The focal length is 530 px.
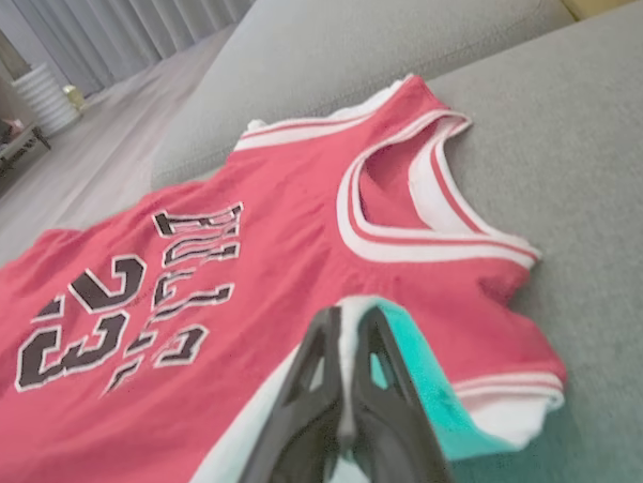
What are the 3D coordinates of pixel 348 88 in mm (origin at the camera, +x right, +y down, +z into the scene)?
(31, -171, 605)

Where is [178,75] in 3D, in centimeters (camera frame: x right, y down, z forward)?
(-82.3, -95.1, 314.6)

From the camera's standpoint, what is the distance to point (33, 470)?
21.9 cm

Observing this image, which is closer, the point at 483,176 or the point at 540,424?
the point at 540,424

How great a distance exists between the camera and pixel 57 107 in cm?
339.1

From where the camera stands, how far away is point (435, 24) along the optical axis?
1.979ft

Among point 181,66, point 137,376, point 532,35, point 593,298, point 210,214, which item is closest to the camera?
point 593,298

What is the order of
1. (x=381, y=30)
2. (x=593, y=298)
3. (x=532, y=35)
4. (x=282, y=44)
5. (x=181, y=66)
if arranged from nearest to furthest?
1. (x=593, y=298)
2. (x=532, y=35)
3. (x=381, y=30)
4. (x=282, y=44)
5. (x=181, y=66)

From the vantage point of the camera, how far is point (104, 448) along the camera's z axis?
0.21m

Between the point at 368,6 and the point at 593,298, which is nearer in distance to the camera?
the point at 593,298

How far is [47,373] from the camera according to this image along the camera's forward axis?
305 millimetres

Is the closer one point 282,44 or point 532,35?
point 532,35

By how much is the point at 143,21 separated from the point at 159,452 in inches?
160.02

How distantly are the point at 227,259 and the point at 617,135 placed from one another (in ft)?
0.67

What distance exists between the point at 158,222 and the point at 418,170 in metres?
0.18

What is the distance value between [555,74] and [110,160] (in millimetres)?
2289

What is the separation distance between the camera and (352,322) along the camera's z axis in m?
0.10

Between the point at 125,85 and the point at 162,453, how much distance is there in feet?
12.94

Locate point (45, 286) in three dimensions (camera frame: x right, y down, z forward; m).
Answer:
(-0.208, 0.034, 0.404)

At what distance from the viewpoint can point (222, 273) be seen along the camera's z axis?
11.30 inches

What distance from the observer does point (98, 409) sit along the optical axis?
0.810 feet

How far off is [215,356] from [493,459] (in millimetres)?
125

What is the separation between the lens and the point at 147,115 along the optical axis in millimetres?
2721
